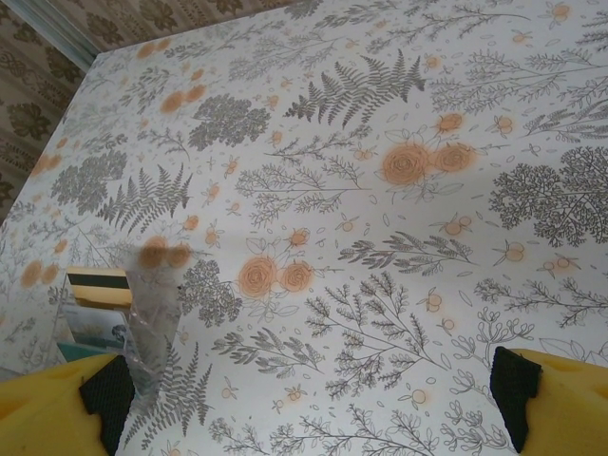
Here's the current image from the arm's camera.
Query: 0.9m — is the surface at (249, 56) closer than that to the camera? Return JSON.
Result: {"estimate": true}
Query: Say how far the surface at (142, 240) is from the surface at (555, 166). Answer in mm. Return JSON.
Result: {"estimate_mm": 421}
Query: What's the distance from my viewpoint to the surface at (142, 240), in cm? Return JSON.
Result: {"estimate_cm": 43.8}
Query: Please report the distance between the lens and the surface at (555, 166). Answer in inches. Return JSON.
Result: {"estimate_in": 11.2}
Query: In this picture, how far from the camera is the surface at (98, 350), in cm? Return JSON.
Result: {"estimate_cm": 32.5}
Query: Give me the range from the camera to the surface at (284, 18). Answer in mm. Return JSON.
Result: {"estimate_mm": 512}
